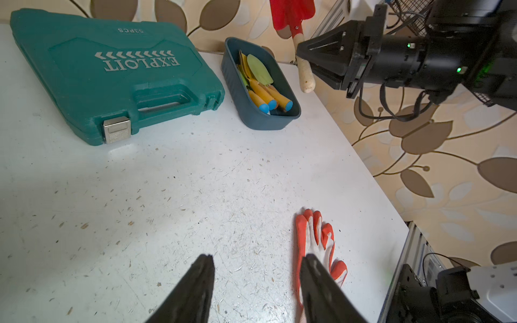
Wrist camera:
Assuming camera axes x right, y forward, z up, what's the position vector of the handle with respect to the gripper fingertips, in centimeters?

(7.2, 17.7, 17.1)

